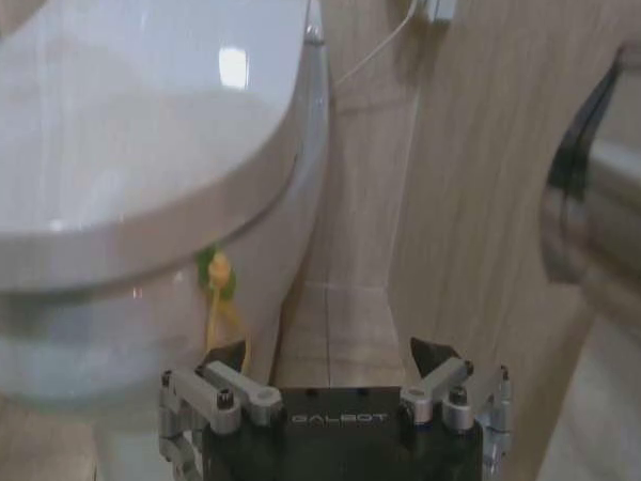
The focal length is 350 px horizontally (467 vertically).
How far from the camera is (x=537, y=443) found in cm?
43.4

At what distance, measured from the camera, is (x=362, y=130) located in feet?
2.872

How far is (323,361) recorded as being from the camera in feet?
2.710

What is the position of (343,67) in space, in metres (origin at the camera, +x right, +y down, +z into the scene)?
(0.053, -0.313, 0.839)

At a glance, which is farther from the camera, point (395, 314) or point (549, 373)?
point (395, 314)

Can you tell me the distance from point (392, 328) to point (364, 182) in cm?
30.1

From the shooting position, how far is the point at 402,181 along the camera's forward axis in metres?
0.902

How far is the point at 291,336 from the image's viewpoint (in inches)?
34.28

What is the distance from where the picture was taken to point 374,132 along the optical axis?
34.36 inches

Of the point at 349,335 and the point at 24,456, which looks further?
the point at 349,335

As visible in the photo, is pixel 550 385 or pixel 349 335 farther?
pixel 349 335

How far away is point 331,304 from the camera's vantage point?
3.148 ft

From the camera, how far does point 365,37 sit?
0.821 metres

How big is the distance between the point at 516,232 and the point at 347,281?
550 mm

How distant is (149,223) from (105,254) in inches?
0.98

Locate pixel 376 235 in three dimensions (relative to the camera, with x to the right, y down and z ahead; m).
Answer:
(0.149, -0.010, 0.941)

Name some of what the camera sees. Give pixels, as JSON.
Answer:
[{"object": "lid", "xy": [131, 123]}]

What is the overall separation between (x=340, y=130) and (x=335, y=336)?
391 mm
